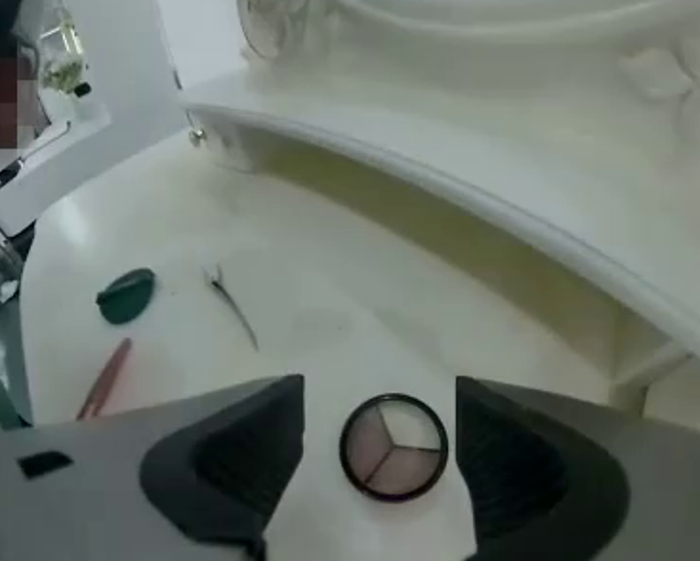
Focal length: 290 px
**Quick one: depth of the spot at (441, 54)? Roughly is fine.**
167 mm.

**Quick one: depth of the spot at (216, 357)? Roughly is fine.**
181 mm.

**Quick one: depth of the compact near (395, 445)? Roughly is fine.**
134 mm.

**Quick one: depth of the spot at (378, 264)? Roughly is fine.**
209 mm.

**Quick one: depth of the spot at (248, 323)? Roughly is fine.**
194 mm.

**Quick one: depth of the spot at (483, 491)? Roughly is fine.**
77 mm.

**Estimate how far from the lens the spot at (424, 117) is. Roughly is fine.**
170 mm.

